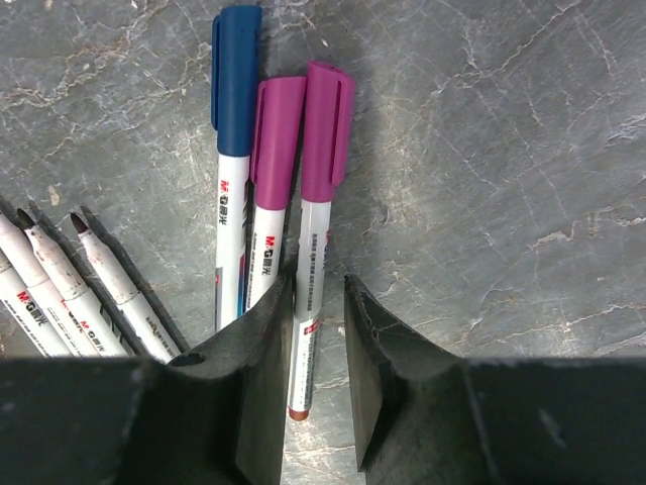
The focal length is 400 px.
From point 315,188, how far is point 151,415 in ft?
0.318

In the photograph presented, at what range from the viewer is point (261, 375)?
73 millimetres

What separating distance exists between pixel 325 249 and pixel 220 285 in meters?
0.040

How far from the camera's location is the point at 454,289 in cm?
15.2

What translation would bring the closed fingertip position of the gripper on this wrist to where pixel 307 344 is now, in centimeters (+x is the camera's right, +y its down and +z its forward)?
(-0.4, 2.2, 0.4)

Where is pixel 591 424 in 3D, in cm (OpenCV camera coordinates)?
(2.2, 1.5, 3.2)

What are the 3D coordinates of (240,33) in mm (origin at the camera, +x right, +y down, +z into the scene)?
(-23, -58, 107)

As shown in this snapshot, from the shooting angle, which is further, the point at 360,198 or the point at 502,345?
the point at 502,345

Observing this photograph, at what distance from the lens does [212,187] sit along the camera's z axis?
0.447 feet

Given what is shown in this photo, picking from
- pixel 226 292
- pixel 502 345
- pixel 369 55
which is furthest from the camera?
pixel 502 345

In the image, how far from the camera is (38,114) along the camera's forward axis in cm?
12.7

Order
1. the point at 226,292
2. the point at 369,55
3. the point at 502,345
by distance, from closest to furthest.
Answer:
1. the point at 369,55
2. the point at 226,292
3. the point at 502,345

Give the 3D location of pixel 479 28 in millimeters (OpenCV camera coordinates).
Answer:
(46, -63, 115)

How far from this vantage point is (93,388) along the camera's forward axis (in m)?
0.033

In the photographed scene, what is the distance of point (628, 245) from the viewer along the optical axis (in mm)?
143

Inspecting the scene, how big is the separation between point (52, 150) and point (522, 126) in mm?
156

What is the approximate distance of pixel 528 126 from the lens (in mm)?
127

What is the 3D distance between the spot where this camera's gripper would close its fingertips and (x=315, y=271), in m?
0.012

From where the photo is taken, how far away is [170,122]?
5.02 inches

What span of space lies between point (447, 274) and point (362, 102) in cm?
7.0

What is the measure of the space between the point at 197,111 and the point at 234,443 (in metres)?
0.102

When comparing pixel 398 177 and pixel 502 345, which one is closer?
pixel 398 177

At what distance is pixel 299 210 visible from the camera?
139 millimetres

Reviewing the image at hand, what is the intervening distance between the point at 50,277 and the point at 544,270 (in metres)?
0.184

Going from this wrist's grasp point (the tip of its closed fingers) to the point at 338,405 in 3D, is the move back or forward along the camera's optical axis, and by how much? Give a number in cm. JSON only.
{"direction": "forward", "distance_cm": 2.8}

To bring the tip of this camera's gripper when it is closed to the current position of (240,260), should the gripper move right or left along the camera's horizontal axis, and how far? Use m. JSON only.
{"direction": "left", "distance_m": 0.027}
